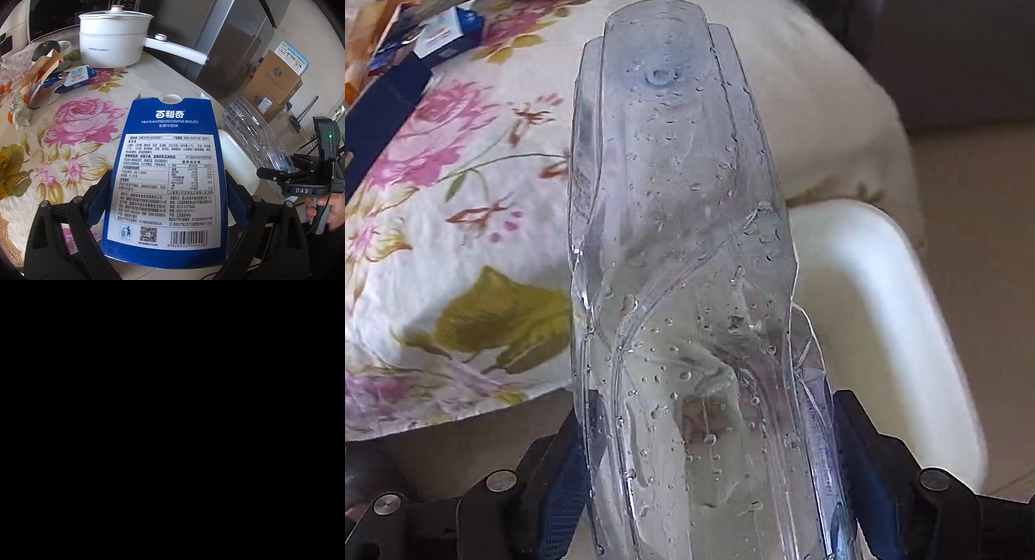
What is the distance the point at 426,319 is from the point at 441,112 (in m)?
0.202

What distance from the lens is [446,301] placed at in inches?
9.12

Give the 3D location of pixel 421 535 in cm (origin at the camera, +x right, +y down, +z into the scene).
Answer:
(-5.5, 5.0, 6.0)

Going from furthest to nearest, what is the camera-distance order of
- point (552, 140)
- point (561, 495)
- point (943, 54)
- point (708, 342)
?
point (943, 54) > point (552, 140) > point (708, 342) > point (561, 495)

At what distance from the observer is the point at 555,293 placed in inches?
10.33

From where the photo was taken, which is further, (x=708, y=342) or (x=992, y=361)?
(x=992, y=361)

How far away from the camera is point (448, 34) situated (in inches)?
12.40

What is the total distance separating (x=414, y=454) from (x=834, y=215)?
0.659 metres

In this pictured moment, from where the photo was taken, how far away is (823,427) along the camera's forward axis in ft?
0.301

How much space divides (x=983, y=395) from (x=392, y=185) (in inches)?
26.76

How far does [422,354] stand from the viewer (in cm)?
26.0

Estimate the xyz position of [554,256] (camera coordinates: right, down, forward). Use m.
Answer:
(-0.077, -0.013, 0.231)

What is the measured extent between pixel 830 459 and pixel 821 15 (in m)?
0.599

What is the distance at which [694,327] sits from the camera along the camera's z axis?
0.102 m

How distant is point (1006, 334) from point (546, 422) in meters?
0.625

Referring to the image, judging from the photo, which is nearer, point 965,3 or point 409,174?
point 409,174

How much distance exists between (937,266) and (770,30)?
1.275 feet

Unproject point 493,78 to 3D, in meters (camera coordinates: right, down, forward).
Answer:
(-0.177, -0.179, 0.318)

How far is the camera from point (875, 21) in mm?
364

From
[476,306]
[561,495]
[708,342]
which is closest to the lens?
[561,495]

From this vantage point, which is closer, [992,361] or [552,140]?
[552,140]

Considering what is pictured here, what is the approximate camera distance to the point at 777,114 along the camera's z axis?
24.7 centimetres

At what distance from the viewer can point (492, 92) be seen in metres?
0.309
